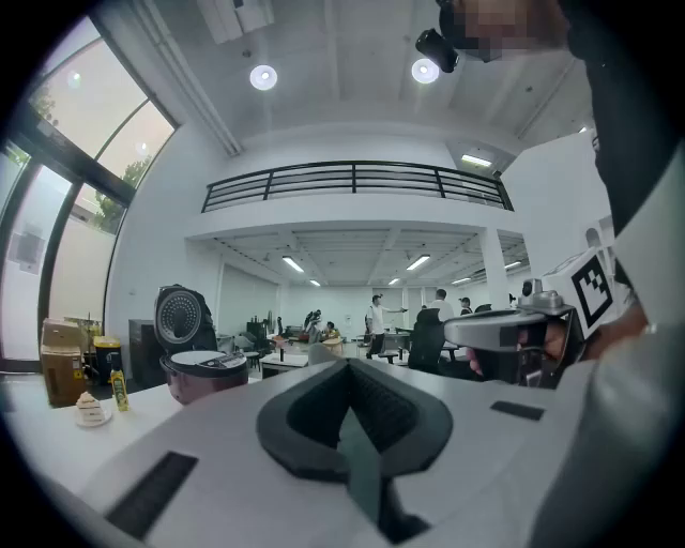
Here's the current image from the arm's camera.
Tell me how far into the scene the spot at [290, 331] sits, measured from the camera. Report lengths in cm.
642.0 centimetres
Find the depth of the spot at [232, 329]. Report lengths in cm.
364.0 centimetres
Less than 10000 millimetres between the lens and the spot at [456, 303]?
Yes
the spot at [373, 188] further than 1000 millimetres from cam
Yes
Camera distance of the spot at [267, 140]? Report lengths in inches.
109.9 inches
